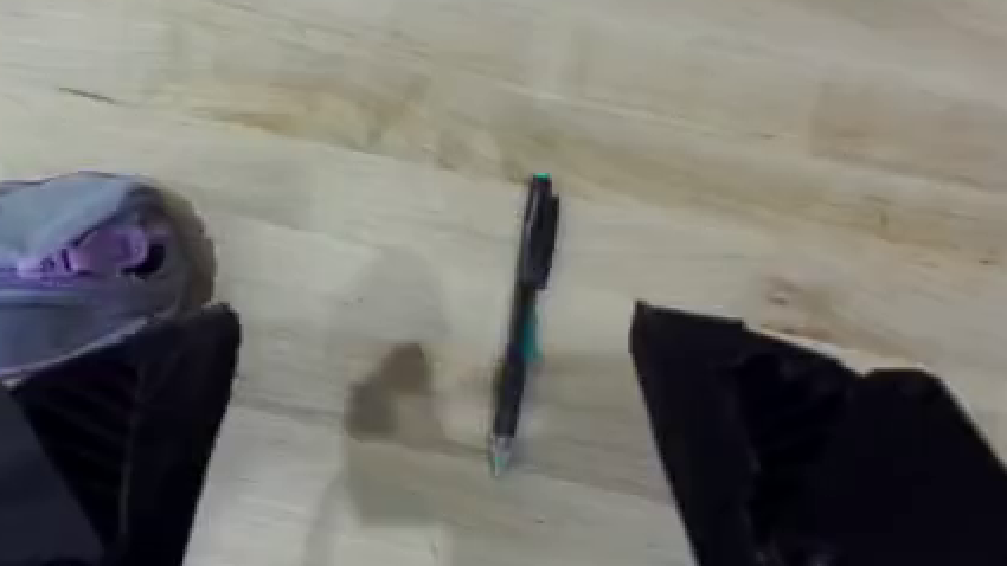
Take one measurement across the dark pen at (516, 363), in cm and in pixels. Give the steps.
Physical span ≈ 14.7 cm
Endpoints: (498, 475), (548, 176)
Span in pixels = √((548 - 498)² + (475 - 176)²) = 303 px
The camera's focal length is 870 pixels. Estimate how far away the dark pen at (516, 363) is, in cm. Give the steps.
Depth = focal length × physical span / span in pixels = 870 × 14.7 / 303 = 42.2 cm
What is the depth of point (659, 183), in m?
0.434
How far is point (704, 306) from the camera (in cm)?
42.3
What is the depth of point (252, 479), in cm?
41.3
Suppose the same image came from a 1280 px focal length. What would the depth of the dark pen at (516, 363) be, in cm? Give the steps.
Depth = focal length × physical span / span in pixels = 1280 × 14.7 / 303 = 62.1 cm
